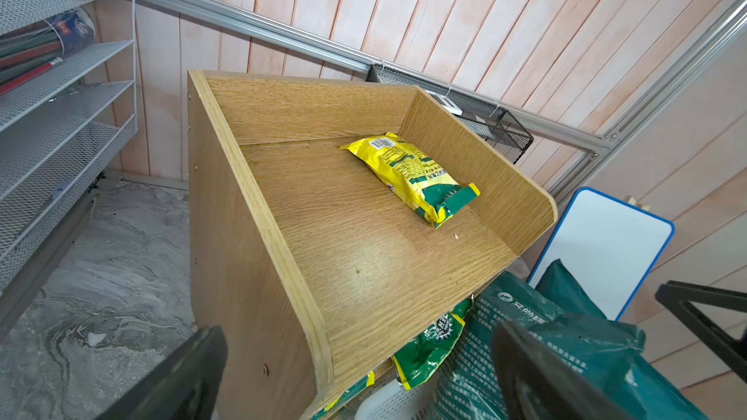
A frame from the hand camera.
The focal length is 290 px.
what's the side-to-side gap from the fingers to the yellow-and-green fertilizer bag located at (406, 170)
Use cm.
right 5.5 cm
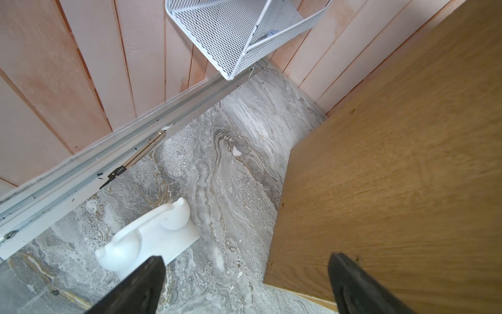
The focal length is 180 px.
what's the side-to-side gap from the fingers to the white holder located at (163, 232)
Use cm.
left 8.2 cm
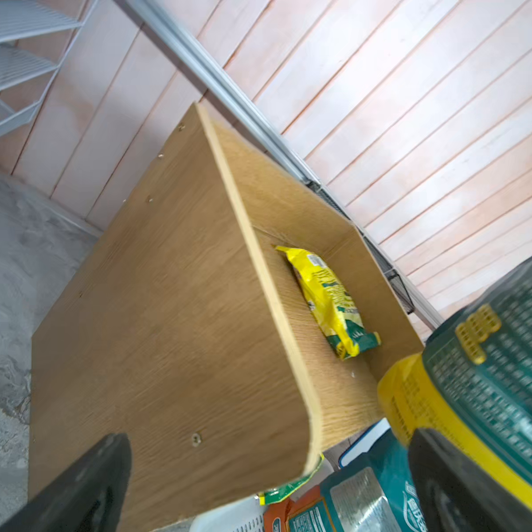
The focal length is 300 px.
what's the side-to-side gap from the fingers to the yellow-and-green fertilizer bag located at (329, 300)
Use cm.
right 7.1 cm
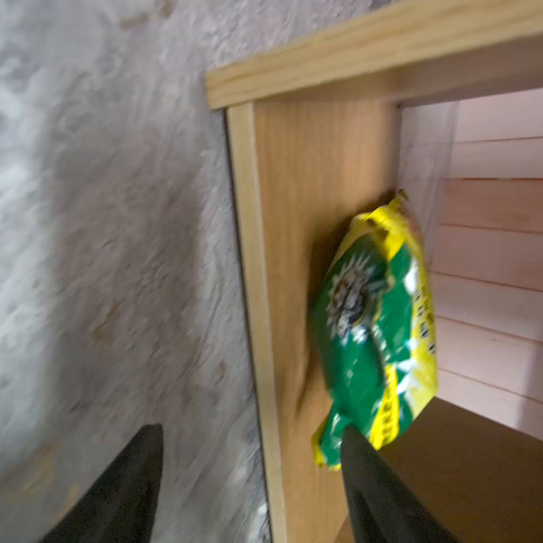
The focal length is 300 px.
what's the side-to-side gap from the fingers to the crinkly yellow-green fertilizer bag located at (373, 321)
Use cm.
right 4.8 cm
